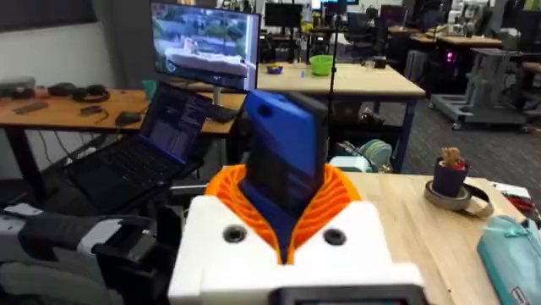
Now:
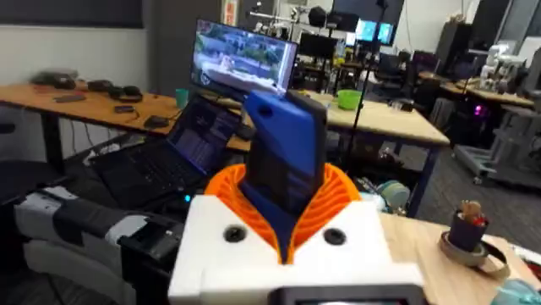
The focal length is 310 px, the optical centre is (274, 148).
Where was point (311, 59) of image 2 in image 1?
[279, 29]
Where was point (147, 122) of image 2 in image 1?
[117, 120]
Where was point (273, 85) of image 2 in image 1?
[241, 62]
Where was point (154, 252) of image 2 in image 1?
[132, 255]
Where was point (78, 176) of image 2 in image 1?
[59, 187]
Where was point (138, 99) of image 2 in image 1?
[104, 97]
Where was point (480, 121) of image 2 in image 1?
[453, 67]
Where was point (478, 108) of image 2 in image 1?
[449, 54]
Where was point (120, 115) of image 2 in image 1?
[88, 117]
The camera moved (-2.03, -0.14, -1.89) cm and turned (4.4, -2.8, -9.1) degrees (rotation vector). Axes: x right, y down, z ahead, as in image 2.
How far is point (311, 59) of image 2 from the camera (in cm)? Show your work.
Match in image 1: (279, 29)
Lens distortion: small
Corrected for the turn = (279, 29) rotated by (-4.4, 2.8, 9.1) degrees = (310, 59)
Disparity in x = 310 - 311 = -1 px, too small to triangulate
Estimated depth ≈ 588.1 cm
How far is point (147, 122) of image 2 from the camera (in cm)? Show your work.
Match in image 1: (117, 120)
Lens distortion: small
Corrected for the turn = (117, 120) rotated by (-4.4, 2.8, 9.1) degrees = (141, 122)
Disparity in x = 141 - 147 = -6 px, too small to triangulate
Estimated depth ≈ 159.4 cm
